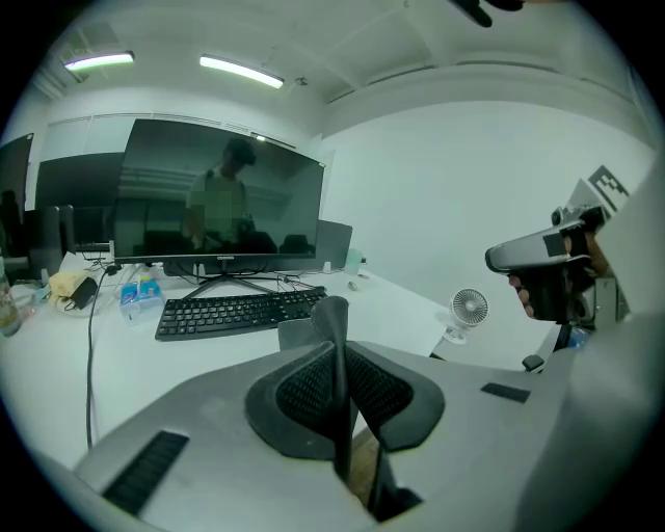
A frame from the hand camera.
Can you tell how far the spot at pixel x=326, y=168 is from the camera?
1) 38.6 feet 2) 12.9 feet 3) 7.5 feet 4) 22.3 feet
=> 3
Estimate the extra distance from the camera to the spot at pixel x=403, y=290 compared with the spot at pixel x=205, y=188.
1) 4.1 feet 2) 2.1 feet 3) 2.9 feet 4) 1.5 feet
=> 4
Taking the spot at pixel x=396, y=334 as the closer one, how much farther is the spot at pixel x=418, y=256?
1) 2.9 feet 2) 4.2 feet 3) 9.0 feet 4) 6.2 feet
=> 1
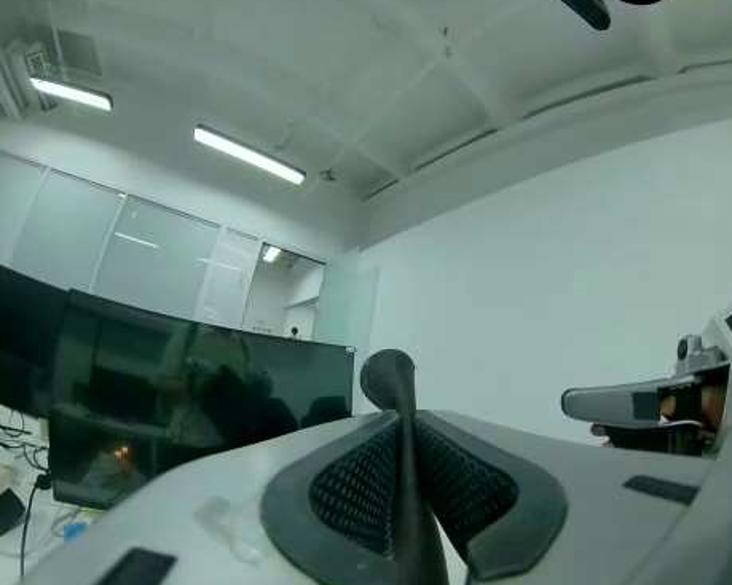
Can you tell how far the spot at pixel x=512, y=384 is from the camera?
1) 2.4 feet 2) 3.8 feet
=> 2
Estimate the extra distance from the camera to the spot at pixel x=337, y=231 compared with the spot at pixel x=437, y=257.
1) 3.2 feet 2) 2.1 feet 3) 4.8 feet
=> 3
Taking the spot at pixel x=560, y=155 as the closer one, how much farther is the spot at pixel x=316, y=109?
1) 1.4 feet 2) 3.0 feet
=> 2
